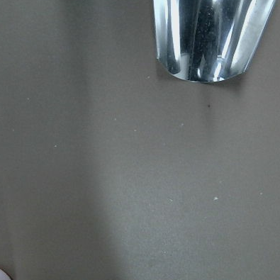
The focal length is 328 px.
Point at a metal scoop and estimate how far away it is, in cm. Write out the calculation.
Position in the image: (221, 18)
Edge pixels: (154, 21), (266, 21)
Size in pixels = 266 − 154 = 112 px
True size ≈ 8.4 cm
Distance from the camera = focal length × true size ÷ size in pixels = 328 × 8.4 ÷ 112 = 24.6 cm
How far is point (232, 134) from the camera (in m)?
0.279
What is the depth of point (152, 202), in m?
0.284
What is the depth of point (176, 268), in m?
0.292
